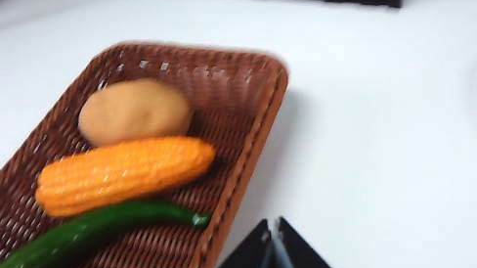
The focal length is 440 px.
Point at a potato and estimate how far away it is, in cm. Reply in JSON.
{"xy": [134, 111], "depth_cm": 35.9}
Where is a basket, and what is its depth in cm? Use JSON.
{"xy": [237, 98], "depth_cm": 42.3}
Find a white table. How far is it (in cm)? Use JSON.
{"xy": [404, 186], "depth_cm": 37.1}
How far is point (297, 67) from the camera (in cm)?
49.4
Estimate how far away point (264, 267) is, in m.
0.102
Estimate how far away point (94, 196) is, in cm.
33.5
